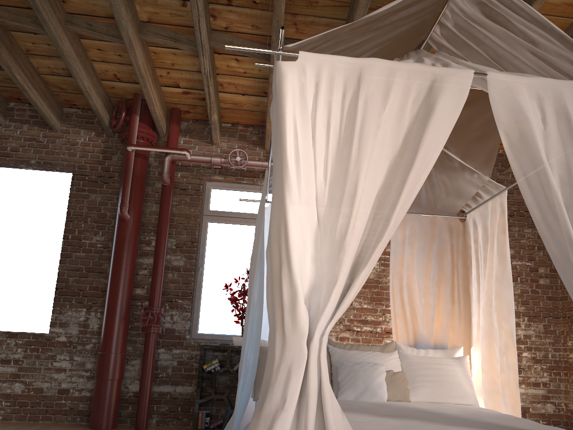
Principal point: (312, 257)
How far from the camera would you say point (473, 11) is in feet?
8.31

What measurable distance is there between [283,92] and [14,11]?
131 inches

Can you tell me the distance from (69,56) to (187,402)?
3429mm

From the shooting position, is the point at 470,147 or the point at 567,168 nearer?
the point at 567,168

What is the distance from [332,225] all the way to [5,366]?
4.51 metres

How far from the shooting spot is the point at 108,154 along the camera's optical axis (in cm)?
549

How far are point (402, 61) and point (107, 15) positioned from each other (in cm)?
297

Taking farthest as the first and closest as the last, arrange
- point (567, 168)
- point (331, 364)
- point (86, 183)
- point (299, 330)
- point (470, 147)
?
point (86, 183) → point (331, 364) → point (470, 147) → point (567, 168) → point (299, 330)

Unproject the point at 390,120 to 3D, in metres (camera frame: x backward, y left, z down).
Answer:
(-2.11, -0.34, -0.59)

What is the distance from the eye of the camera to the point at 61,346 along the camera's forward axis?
509 cm

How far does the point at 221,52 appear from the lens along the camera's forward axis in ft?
14.6

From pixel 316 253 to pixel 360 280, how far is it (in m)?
0.22

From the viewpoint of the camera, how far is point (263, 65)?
3.17 meters

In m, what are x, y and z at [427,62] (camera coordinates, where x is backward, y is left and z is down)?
(-2.43, -0.57, -0.96)

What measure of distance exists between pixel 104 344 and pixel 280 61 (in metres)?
3.75

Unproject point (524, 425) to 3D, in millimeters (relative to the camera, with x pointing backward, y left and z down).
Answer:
(-2757, -1197, 935)

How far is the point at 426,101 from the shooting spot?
214 cm

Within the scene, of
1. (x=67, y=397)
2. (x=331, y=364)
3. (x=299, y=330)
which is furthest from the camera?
(x=67, y=397)

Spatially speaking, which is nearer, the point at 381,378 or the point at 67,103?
the point at 381,378

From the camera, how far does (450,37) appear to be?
9.13 ft

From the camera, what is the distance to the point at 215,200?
5.63 meters

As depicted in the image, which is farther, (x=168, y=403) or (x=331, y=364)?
(x=168, y=403)

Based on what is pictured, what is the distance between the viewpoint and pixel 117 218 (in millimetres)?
5116
